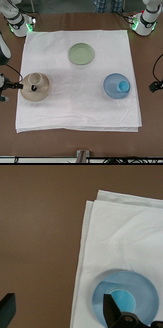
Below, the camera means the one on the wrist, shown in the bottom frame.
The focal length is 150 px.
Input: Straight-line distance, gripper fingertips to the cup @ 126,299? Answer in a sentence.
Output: It measures 36.2 cm.
